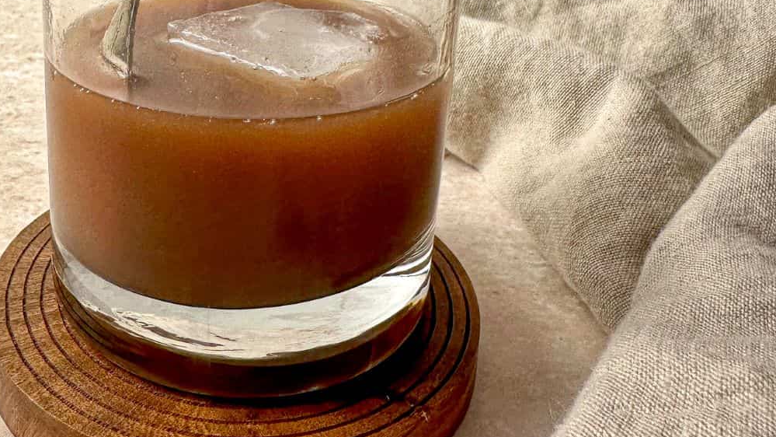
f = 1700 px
### How far from the camera would you say the glass base is in inches? Roughly is fine. Tell me briefly.
Around 13 inches.

